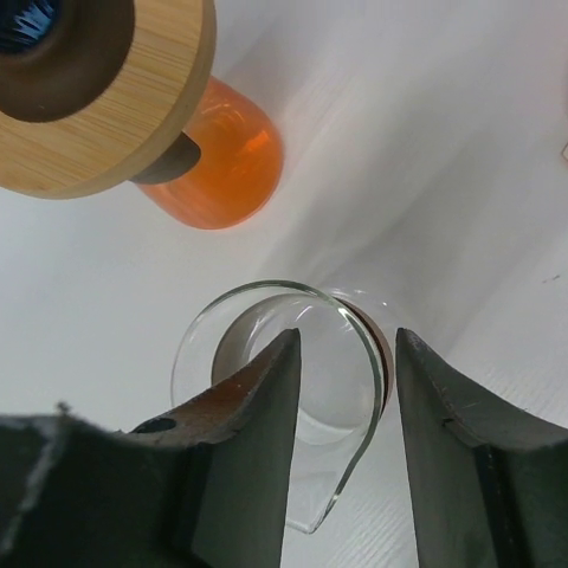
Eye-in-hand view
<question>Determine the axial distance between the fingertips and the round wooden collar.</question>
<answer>Around 5.9 cm.</answer>
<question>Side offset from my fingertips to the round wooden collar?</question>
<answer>Left 9.6 cm.</answer>
